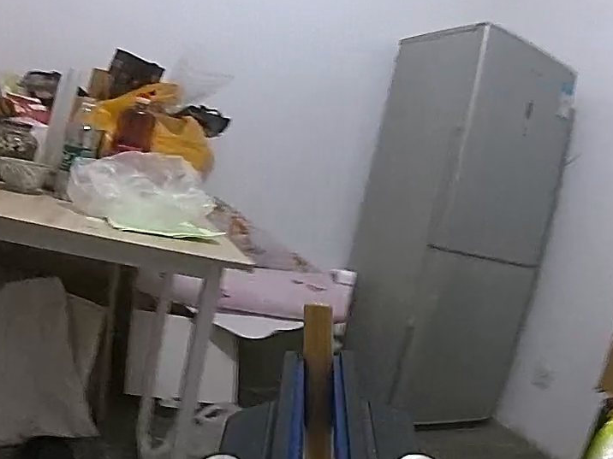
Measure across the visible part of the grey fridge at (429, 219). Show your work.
Physical span ≈ 83.5 cm
Edges: (361, 203), (545, 247)
Span in pixels = √((545 - 361)² + (247 - 203)²) = 189 px
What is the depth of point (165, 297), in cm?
149.6
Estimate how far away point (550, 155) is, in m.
2.053
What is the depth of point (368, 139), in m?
2.383
